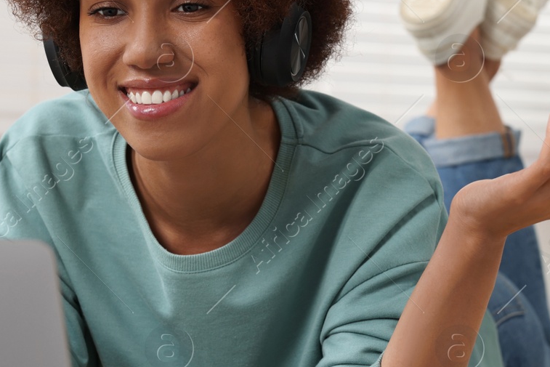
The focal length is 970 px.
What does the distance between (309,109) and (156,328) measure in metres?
0.30

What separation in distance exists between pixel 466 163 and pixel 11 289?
98 cm

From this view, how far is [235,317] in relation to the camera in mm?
1003

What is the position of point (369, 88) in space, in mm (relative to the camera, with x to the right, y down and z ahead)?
(288, -289, 2954)

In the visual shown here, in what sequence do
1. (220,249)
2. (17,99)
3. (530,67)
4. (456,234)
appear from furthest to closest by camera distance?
(530,67)
(17,99)
(220,249)
(456,234)

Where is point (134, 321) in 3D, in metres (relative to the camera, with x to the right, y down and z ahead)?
(-0.15, 0.15, 1.04)

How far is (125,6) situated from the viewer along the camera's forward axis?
0.93m

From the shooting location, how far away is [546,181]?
0.73 m

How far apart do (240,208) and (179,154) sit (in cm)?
12

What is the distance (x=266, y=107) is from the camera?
1.07 m

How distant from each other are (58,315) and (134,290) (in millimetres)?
512

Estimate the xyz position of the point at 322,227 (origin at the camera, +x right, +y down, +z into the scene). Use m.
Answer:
(0.05, 0.05, 1.01)

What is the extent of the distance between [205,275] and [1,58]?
1702 mm

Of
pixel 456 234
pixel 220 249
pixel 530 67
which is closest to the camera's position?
pixel 456 234

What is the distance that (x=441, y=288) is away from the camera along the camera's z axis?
2.70 ft

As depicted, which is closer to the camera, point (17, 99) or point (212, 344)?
point (212, 344)

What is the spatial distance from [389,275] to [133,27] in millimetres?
339

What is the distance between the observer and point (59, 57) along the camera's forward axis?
3.46ft

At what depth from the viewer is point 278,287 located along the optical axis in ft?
3.26

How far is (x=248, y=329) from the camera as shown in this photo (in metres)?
1.01

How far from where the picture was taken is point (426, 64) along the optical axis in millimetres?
3050

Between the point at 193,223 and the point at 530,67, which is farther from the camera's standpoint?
the point at 530,67

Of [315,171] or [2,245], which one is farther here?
[315,171]
